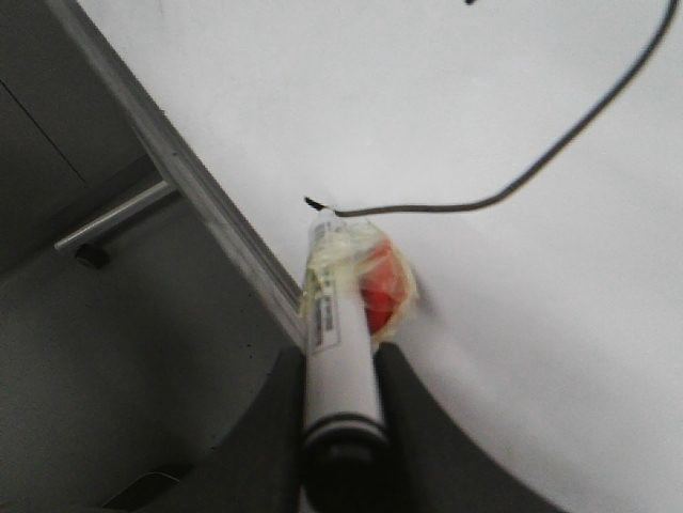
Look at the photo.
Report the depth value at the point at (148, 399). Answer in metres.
~1.114 metres

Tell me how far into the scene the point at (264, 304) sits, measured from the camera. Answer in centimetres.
~22.5 centimetres

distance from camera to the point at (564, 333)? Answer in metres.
~0.152 metres

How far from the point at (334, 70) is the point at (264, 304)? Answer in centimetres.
~10.0 centimetres

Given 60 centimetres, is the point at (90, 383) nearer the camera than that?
No

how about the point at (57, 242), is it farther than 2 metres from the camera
No

